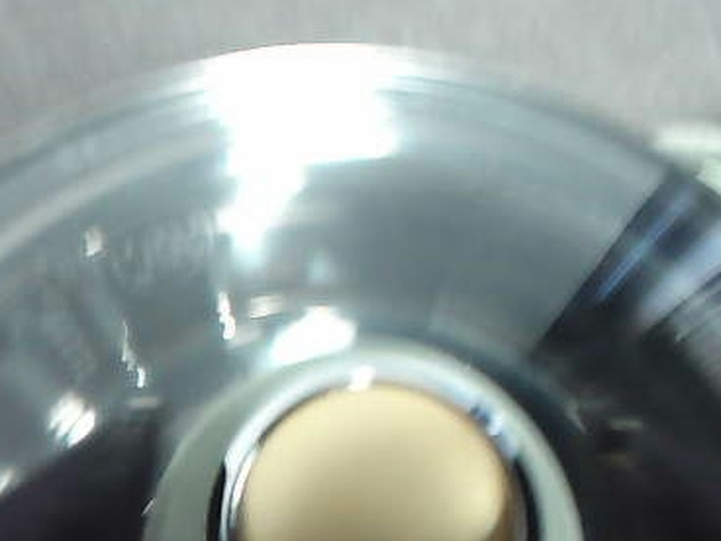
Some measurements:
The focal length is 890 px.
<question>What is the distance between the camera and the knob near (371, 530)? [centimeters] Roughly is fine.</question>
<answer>13 cm</answer>
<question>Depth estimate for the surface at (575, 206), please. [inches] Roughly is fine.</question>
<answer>9 in</answer>
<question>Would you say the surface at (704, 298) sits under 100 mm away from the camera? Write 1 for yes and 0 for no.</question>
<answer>0</answer>
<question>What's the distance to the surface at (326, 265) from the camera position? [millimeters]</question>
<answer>247 mm</answer>
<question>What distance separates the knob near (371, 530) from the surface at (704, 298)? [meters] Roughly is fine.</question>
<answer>0.13 m</answer>
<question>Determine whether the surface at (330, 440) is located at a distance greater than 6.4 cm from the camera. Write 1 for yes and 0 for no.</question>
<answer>1</answer>
